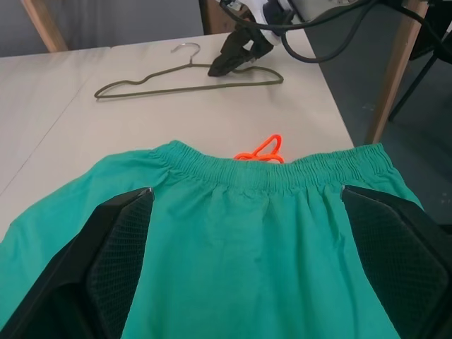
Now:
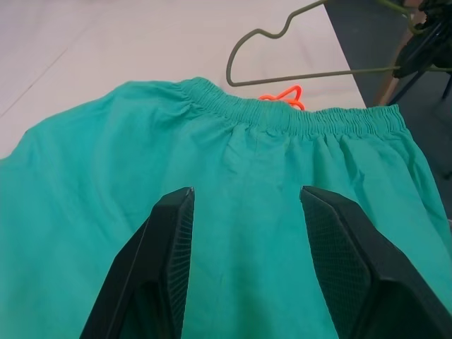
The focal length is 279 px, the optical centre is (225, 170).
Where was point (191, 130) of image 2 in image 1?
[168, 201]
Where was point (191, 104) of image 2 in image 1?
[169, 170]
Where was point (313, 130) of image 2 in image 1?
[294, 183]
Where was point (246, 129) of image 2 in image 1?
[224, 192]
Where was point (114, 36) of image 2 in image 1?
[102, 98]
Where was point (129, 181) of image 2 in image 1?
hidden
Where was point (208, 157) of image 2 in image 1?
[186, 230]
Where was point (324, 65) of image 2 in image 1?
[307, 100]
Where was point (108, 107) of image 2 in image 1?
[88, 185]
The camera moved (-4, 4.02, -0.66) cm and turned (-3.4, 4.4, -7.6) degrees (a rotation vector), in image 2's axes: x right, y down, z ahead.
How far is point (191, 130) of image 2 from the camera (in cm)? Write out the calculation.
Match in image 1: (168, 201)
Lens distortion: small
Without the rotation = (168, 201) rotated by (3.4, -4.4, 7.6) degrees = (143, 175)
Parallax in x = 143 - 191 = -48 px
Pixels from centre = 143 - 225 = -82 px
Depth = (focal length · move right - pixels from centre · move ahead) / parallax = (279 · (-4) - (-82) · (-0.66)) / (-48) = (-1116 - 54.12) / (-48) = -1170.12 / (-48) = 24.4 cm
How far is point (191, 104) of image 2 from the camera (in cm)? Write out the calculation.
Match in image 1: (169, 170)
Lens distortion: small
Without the rotation = (169, 170) rotated by (3.4, -4.4, 7.6) degrees = (148, 144)
Parallax in x = 148 - 191 = -43 px
Pixels from centre = 148 - 225 = -77 px
Depth = (focal length · move right - pixels from centre · move ahead) / parallax = (279 · (-4) - (-77) · (-0.66)) / (-43) = (-1116 - 50.82) / (-43) = -1166.82 / (-43) = 27.1 cm
